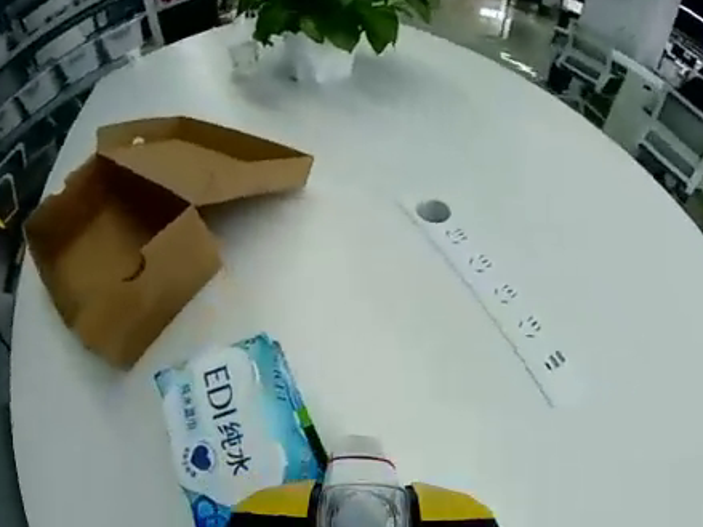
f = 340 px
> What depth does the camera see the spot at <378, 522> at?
8.1 cm
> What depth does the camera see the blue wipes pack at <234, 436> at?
17.7 cm
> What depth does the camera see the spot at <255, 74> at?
70.1 cm
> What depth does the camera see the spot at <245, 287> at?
32.5 cm
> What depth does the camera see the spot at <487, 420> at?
24.2 cm
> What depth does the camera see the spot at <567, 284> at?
32.8 cm
